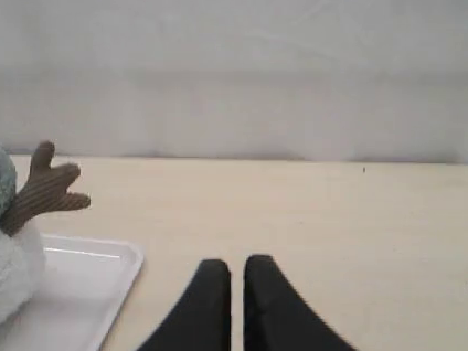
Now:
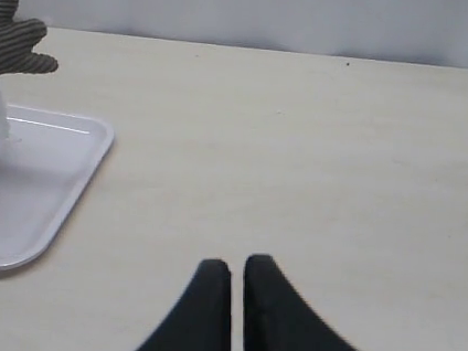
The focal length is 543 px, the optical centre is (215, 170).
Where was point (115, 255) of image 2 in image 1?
out of view
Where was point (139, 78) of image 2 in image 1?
[165, 199]
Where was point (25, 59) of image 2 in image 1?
[61, 199]
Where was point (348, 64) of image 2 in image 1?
[364, 169]
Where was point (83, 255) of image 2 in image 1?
out of view
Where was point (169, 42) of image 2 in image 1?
[192, 161]
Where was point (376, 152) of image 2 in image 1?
[401, 257]
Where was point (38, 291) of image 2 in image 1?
out of view
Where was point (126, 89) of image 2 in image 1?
[153, 211]
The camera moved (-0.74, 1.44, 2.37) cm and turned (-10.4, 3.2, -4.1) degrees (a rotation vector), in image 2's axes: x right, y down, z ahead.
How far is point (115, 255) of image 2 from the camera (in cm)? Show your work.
Match in image 1: out of view, so can't triangulate
Estimated depth ≈ 37.3 cm
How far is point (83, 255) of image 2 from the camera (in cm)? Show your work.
Match in image 1: out of view, so can't triangulate
Estimated depth ≈ 37.0 cm
